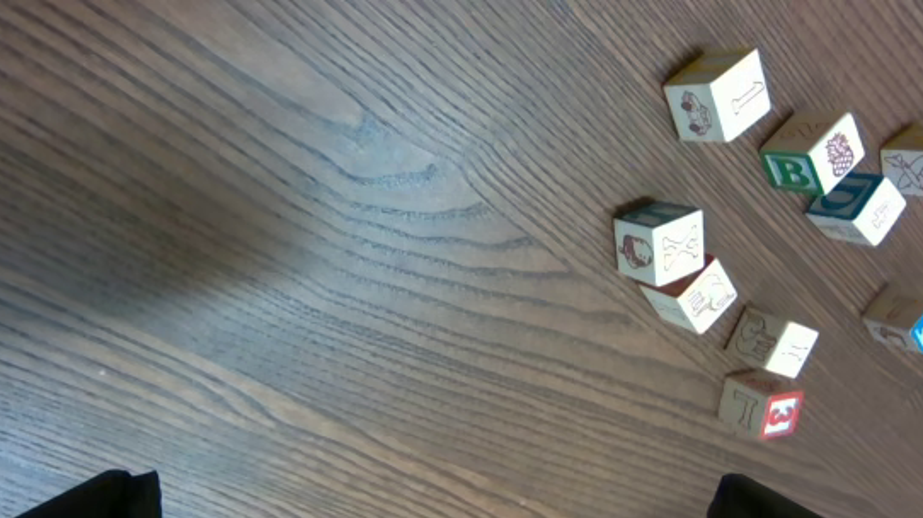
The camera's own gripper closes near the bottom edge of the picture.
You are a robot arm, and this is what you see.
Question: Tell me how much farther the gripper must advance to line up with the pale cube located at (x=813, y=150).
a. 7.0 cm
b. 21.2 cm
c. 12.2 cm
Answer: b.

Question: Need to know: does aligning with the pale cube located at (x=813, y=150) require a leftward move of the jaws?
a. No
b. Yes
Answer: a.

Question: In this wrist-cam shot, is the red-faced cube located at (x=760, y=399) right of the fingers?
a. No
b. Yes
Answer: b.

Question: How far does the hand have to reach forward to get level with the red-faced cube located at (x=760, y=399)?
a. 35.0 cm
b. 20.2 cm
Answer: b.

